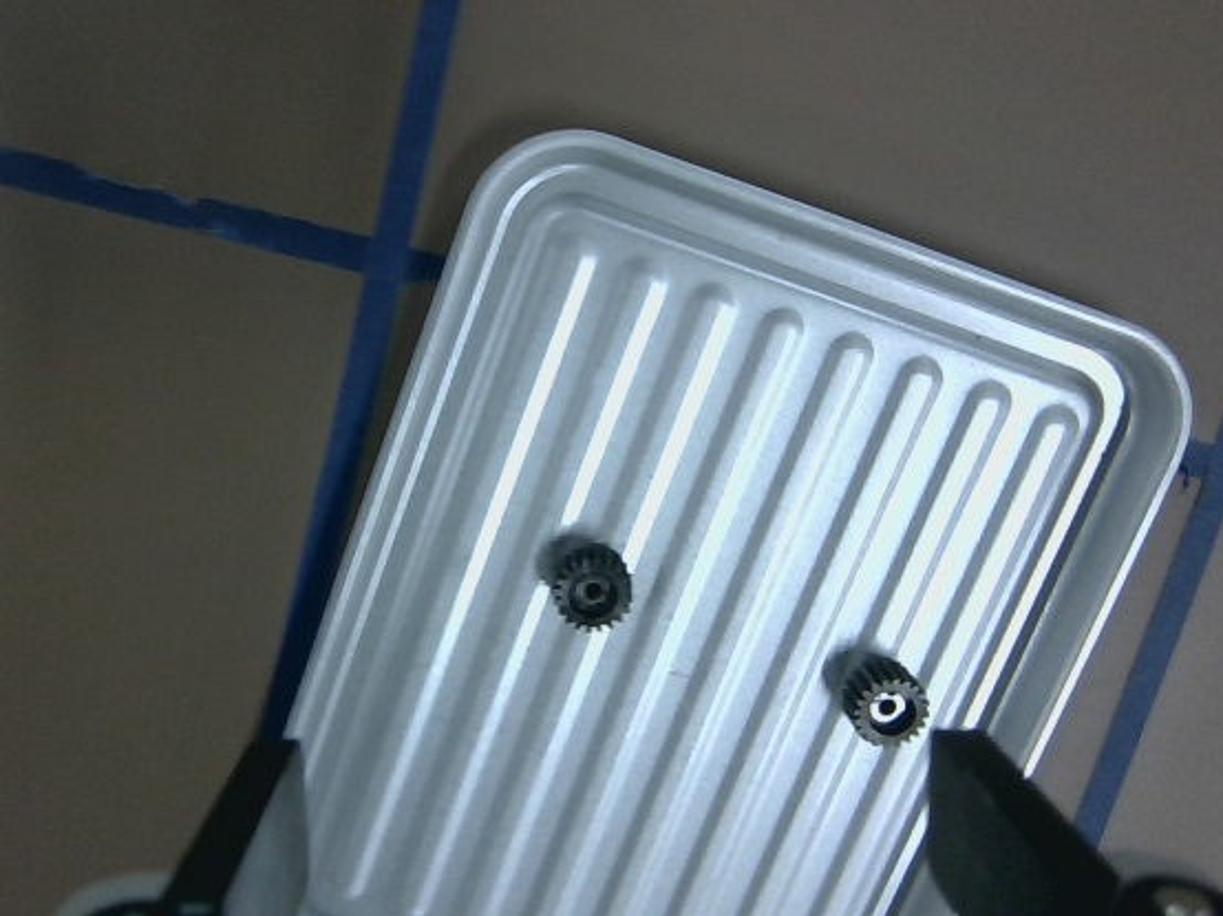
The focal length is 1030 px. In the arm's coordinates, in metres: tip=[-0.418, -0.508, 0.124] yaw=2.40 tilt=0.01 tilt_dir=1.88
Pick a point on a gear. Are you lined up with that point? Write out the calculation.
Gear: pixel (590, 586)
Spot straight below the gripper: (573, 543)
Error right in the image ≈ 0.004 m
Error up in the image ≈ -0.011 m
Image right, in the arm's axes = (cos(yaw), sin(yaw)) = (cos(2.40), sin(2.40)) = (-0.737, 0.675)
Image up, in the arm's axes = (-sin(yaw), cos(yaw)) = (-0.675, -0.737)
Move = error right × image right + error up × image up = 0.004 × (-0.737, 0.675) + (-0.011) × (-0.675, -0.737) = (0.004, 0.011) m
Goal = tip + move = (-0.418, -0.508) + (0.004, 0.011) = (-0.414, -0.497) m
Distance to move = √(0.004² + 0.011²) = 0.012 m
Lined up (within 0.02 m)? 0.012 < 0.02, so yes
